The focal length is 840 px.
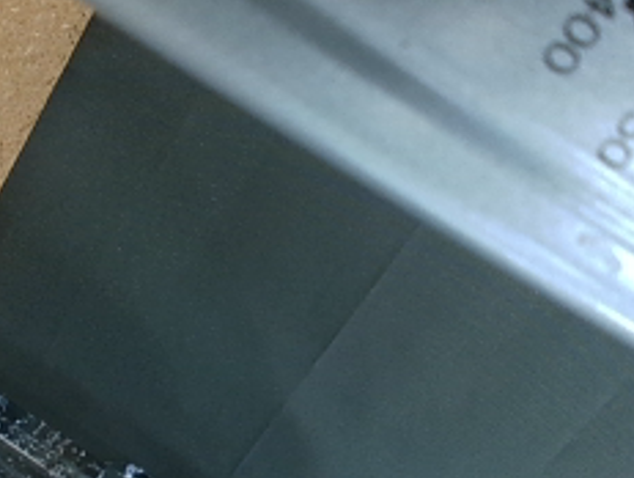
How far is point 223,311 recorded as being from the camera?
1.471 feet

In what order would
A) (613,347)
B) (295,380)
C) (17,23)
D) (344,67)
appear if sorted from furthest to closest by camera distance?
(295,380) → (613,347) → (17,23) → (344,67)

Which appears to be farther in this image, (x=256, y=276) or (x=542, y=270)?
(x=256, y=276)

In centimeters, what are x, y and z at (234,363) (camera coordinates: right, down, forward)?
(-4.5, 6.8, 45.6)

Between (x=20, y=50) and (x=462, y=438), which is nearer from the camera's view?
(x=20, y=50)

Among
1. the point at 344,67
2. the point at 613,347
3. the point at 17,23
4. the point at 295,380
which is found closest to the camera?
the point at 344,67

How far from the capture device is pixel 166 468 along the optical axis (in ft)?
1.592

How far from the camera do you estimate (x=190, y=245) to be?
1.453ft

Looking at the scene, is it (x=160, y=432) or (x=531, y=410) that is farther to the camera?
(x=160, y=432)

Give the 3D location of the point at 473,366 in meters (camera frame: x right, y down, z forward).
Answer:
(0.080, 0.065, 0.426)

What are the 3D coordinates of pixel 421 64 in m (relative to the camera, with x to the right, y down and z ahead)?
(0.007, -0.012, 0.060)

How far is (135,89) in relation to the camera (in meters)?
0.429

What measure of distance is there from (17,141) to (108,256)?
0.075 meters

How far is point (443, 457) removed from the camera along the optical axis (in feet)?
1.453

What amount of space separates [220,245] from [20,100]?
12.0 centimetres

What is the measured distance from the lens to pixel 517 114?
2.41 inches

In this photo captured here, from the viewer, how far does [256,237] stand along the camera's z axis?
17.07 inches

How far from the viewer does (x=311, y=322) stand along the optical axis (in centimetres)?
43.9

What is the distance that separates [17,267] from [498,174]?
0.444m

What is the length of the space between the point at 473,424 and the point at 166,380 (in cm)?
17.0

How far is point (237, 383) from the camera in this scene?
1.504ft
